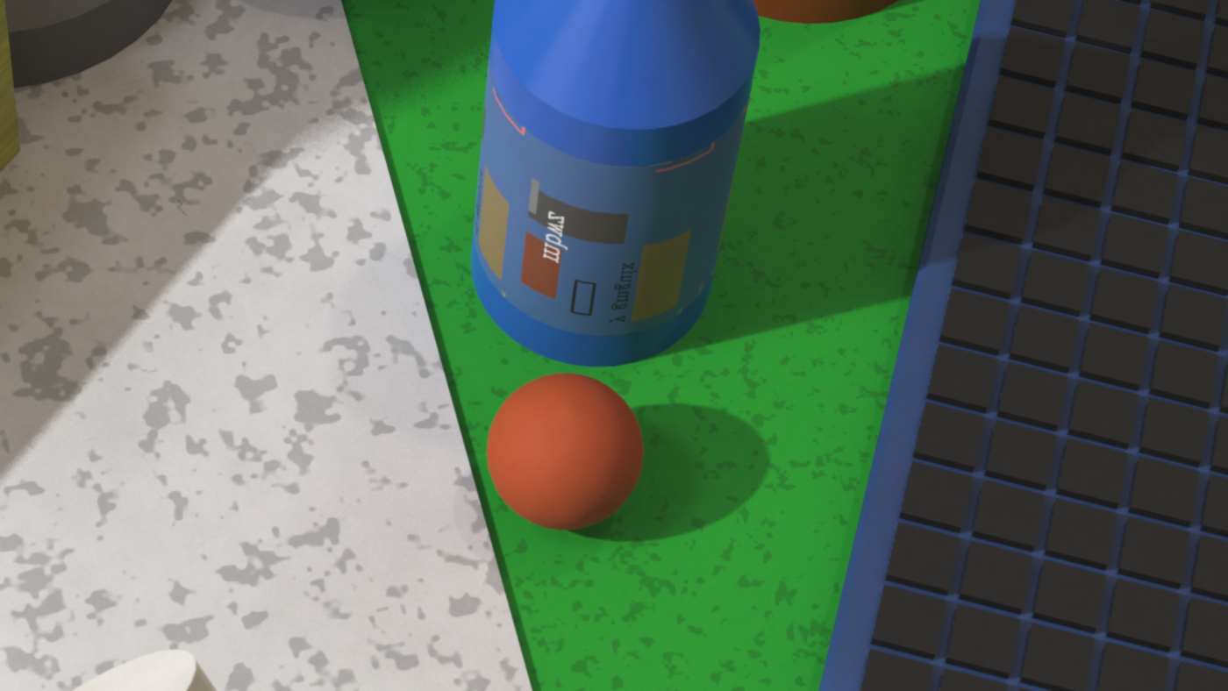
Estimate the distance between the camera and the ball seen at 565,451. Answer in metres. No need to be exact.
0.79 m

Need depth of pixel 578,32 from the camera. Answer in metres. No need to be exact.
0.76 m

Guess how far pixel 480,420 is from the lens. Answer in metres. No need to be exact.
0.83 m

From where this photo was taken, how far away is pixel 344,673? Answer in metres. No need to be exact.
0.79 m

